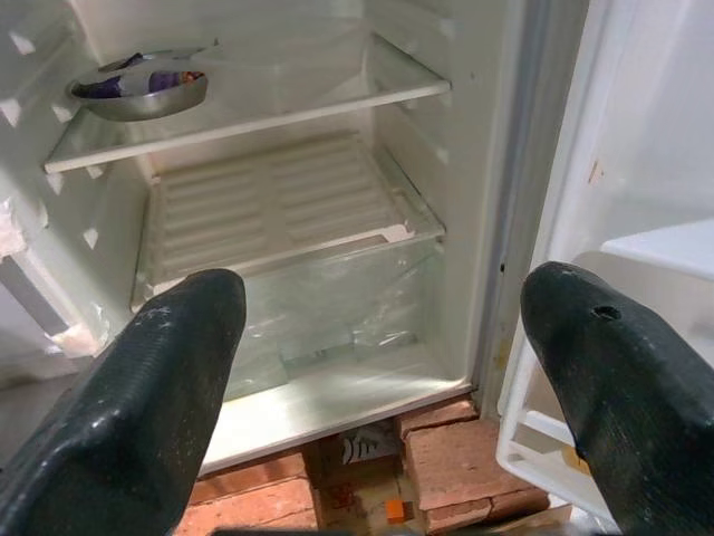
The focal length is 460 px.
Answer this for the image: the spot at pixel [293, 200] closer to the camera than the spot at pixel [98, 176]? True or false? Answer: False.
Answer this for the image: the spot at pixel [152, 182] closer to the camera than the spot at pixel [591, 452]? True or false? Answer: False.
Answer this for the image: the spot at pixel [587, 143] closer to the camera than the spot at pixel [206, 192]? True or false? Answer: True.
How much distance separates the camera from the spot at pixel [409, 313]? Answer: Around 657 millimetres.
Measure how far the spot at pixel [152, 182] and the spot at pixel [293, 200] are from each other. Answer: Around 234 millimetres.
